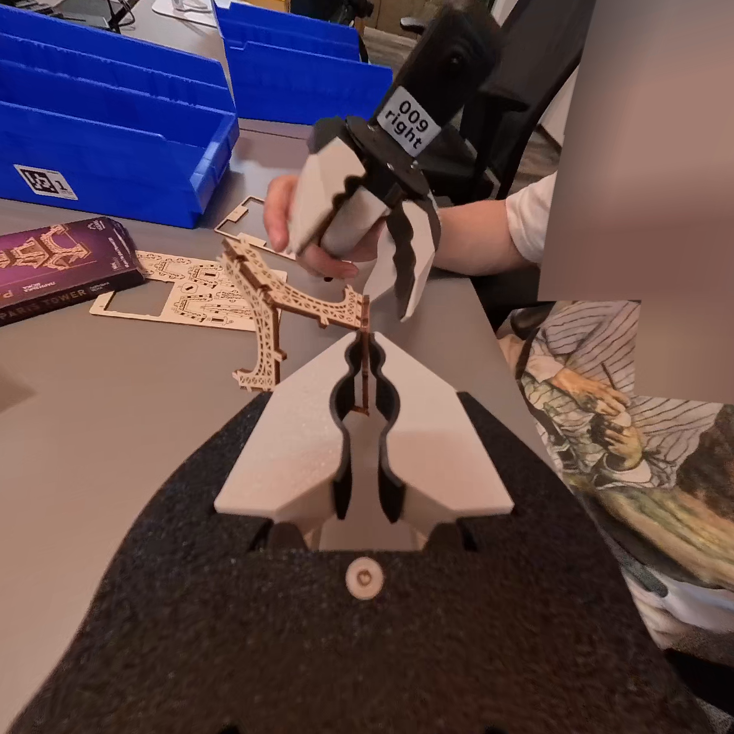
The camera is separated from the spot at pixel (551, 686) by 40 millimeters.
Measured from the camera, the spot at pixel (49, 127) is 267 millimeters away.
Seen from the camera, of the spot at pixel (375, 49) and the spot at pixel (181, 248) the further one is the spot at pixel (375, 49).
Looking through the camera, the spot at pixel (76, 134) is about 271 millimeters away.
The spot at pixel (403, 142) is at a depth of 234 millimeters.
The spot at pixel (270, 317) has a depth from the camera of 110 millimeters.
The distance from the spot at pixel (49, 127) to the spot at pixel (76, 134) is 20 millimeters.
